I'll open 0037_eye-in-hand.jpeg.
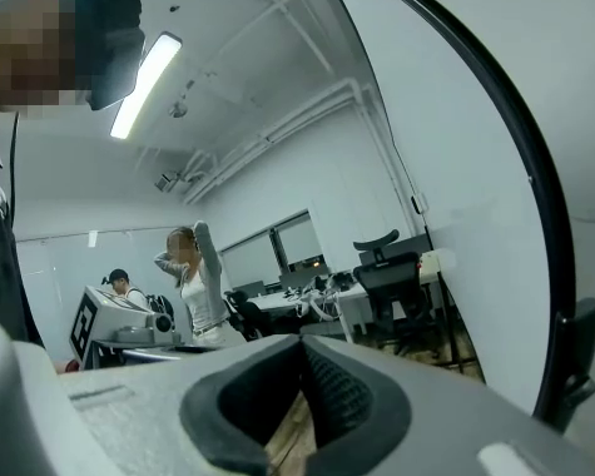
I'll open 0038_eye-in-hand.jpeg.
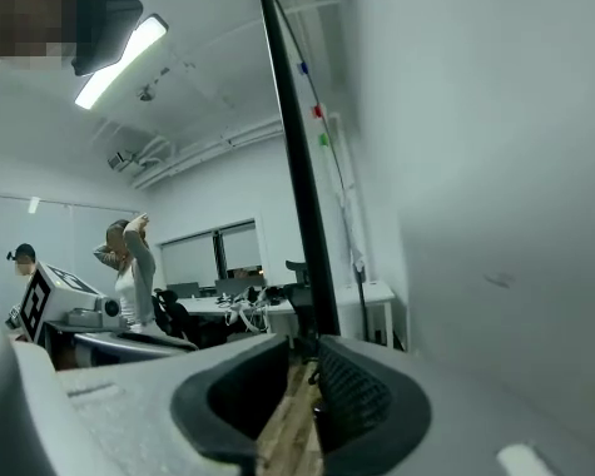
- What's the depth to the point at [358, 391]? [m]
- Around 0.06 meters.
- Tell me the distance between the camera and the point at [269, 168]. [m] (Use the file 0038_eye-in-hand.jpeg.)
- It's about 2.57 meters away.
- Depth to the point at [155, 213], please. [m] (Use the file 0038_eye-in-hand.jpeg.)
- It's about 2.76 meters away.
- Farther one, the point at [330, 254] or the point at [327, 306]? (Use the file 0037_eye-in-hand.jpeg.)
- It's the point at [330, 254].
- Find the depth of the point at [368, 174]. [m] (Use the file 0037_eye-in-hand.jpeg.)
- Around 2.29 meters.
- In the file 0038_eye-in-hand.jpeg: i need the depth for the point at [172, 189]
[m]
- Its depth is about 2.75 meters.
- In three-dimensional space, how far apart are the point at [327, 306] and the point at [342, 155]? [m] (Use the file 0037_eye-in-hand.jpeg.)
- I get 1.91 meters.
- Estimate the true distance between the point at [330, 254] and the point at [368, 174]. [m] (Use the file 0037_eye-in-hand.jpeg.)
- About 1.17 meters, straight-line.
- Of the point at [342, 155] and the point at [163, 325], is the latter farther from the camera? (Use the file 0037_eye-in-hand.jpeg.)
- no
